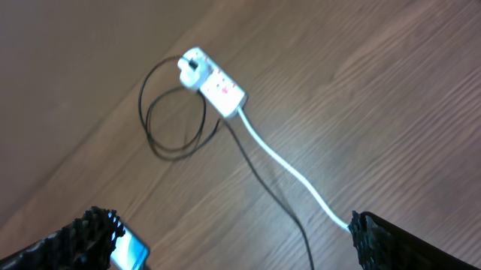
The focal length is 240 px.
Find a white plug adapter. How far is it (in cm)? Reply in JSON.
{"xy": [206, 78], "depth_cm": 55.2}
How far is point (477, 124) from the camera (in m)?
0.381
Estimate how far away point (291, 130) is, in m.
0.484
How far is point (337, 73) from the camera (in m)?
0.477
